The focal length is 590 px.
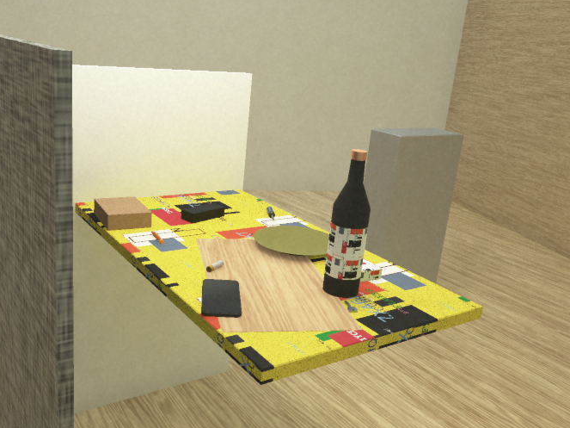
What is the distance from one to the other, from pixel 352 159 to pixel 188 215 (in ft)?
1.936

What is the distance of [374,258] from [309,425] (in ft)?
2.511

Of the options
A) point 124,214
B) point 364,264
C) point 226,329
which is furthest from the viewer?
point 124,214

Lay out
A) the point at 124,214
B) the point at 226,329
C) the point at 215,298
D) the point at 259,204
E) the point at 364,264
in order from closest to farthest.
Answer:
the point at 226,329 < the point at 215,298 < the point at 364,264 < the point at 124,214 < the point at 259,204

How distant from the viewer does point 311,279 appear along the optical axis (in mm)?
1294

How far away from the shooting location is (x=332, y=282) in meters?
1.217

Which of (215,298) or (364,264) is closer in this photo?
(215,298)

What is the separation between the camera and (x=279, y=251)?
1.437 meters

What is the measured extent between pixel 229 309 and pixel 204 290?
92mm

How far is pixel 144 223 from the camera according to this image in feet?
4.933

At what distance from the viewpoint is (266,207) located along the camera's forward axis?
1748 mm

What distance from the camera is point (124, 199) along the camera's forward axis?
1.590m

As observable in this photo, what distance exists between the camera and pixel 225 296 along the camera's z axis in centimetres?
114.4

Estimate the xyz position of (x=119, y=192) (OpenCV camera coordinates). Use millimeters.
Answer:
(-496, -64, 1726)

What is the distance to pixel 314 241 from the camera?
152.9 cm

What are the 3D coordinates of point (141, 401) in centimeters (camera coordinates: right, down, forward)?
(-48.5, 63.3, 195.3)

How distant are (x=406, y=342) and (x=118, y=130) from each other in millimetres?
1566

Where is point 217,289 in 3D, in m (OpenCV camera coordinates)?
(-0.136, 0.152, 1.170)

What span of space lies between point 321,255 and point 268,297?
0.991ft

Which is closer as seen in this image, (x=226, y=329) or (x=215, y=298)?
(x=226, y=329)

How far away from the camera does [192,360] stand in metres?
2.076

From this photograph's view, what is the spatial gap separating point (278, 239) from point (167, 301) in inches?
24.16
